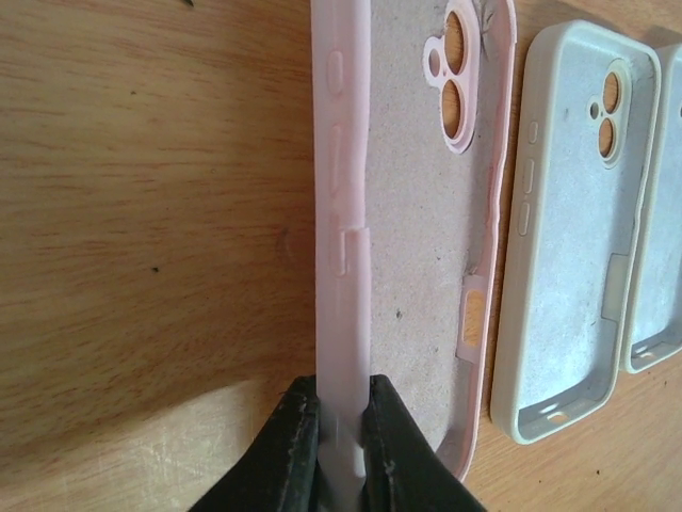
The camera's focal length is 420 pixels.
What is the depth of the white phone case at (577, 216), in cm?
15.5
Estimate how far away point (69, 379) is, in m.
0.081
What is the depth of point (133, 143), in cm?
8.1
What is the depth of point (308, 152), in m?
0.101
